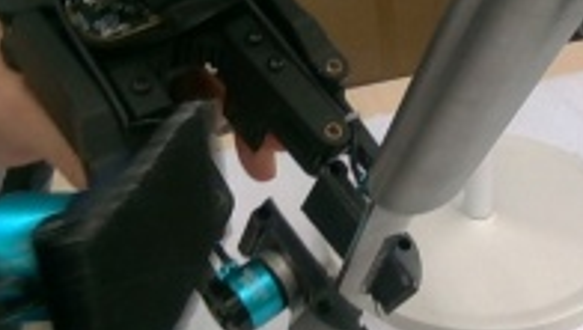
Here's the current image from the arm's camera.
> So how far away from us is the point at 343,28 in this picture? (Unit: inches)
77.3 inches.
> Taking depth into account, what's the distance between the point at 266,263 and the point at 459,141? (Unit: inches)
2.9 inches.
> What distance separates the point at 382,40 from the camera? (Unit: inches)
79.9 inches.
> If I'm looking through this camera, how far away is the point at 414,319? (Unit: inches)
14.5 inches.
